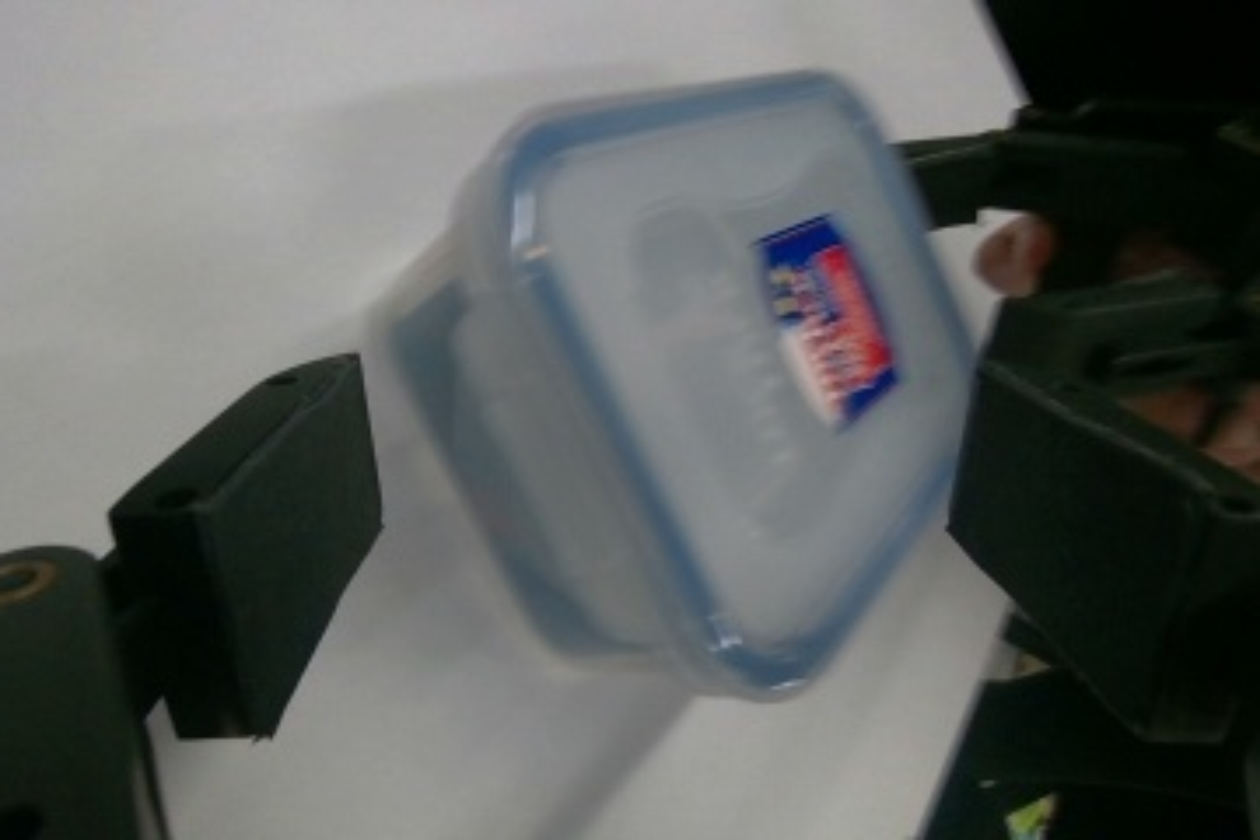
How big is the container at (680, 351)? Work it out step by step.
Physical size ≈ 9.1 cm
Opposite edges: (562, 107), (846, 634)
Size in pixels = √((846 - 562)² + (634 - 107)²) = 599 px
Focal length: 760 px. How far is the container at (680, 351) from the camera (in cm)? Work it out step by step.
Distance = focal length · physical size / size in pixels = 760 · 9.1 / 599 = 11.5 cm
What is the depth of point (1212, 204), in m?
0.182
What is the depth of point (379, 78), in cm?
14.8
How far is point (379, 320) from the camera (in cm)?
13.6
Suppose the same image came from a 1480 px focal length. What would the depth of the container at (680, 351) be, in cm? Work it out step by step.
Distance = focal length · physical size / size in pixels = 1480 · 9.1 / 599 = 22.5 cm
